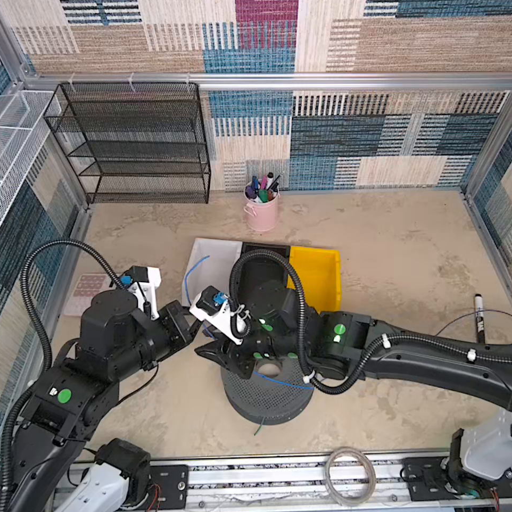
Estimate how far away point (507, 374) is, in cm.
43.6
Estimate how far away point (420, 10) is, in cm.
87.8
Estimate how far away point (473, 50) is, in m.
0.950
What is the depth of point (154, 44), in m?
0.914
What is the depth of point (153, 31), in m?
0.891
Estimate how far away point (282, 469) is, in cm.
77.3
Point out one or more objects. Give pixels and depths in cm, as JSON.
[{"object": "black mesh shelf rack", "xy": [129, 142], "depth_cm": 112.8}, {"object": "clear tubing coil", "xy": [344, 501], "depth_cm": 70.8}, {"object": "pink pen cup", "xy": [261, 217], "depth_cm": 109.5}, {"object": "aluminium base rail", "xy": [368, 498], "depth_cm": 72.5}]
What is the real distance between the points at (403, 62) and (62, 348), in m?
0.936
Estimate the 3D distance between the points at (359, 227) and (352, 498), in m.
0.666
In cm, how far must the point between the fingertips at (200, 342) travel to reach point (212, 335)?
2.3
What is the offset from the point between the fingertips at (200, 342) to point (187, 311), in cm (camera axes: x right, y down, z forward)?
-0.6, -6.9, -8.2
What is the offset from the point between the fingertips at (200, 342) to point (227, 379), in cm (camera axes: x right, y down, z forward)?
3.5, 10.7, 12.5
